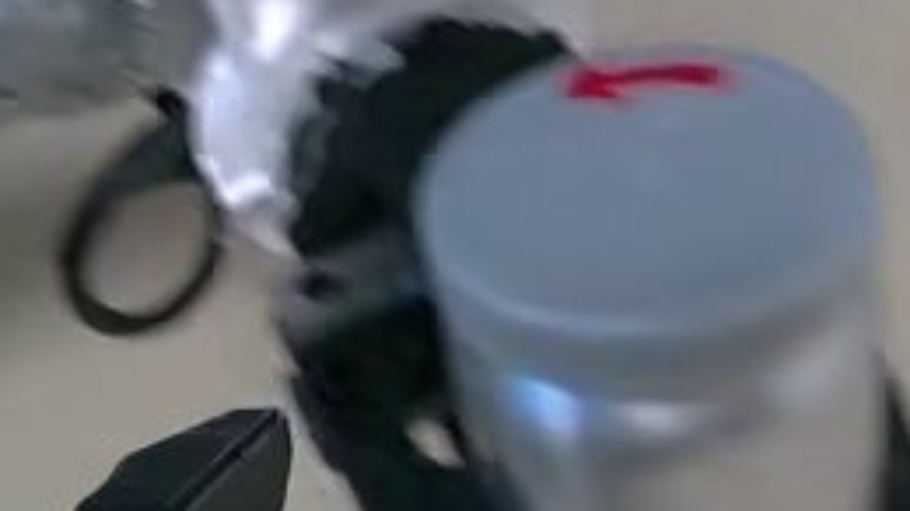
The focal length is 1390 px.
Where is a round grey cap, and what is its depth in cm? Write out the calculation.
Position in the image: (642, 211)
Endpoints: (420, 250), (872, 172)
Span in the image = sqrt((872 - 420)^2 + (250 - 172)^2) = 459 px
Actual span: about 4.6 cm
Distance = focal length * actual span / span in the image = 1390 * 4.6 / 459 = 13.9 cm
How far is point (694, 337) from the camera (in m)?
0.127
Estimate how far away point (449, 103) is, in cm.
18.7
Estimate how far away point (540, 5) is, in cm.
21.1
